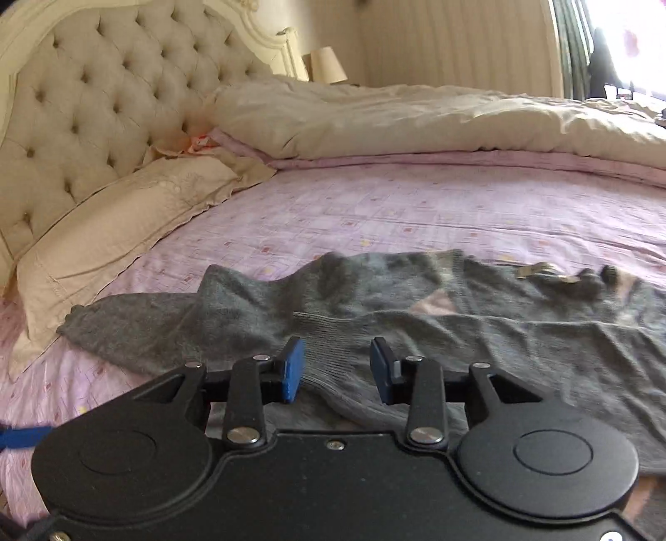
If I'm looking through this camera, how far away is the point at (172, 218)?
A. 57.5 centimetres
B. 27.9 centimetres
A

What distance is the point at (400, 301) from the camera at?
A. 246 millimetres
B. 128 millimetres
A

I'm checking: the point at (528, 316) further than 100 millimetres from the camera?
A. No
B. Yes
B

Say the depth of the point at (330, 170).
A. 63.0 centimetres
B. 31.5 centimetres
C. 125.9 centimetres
A

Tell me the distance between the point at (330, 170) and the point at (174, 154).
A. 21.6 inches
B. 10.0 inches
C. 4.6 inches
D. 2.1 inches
A

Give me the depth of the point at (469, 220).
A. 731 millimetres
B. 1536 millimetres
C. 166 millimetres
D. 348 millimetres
D

